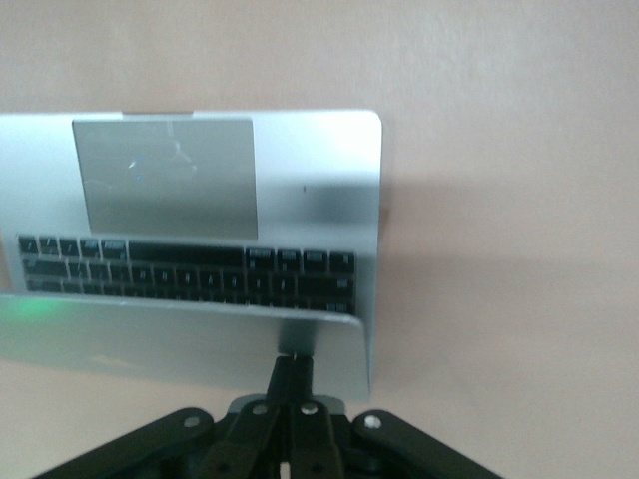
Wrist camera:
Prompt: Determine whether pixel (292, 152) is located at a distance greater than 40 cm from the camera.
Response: No

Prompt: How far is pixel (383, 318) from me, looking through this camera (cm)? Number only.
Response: 28

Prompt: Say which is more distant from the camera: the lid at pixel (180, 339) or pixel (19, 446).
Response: pixel (19, 446)

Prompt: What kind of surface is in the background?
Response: It is a plain, smooth, light beige or pinkish surface.

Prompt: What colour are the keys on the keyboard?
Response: Black

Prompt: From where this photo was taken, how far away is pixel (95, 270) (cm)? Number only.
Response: 31

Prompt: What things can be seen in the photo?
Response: A partly open silver laptop and a black gripper are in view on a plain surface.

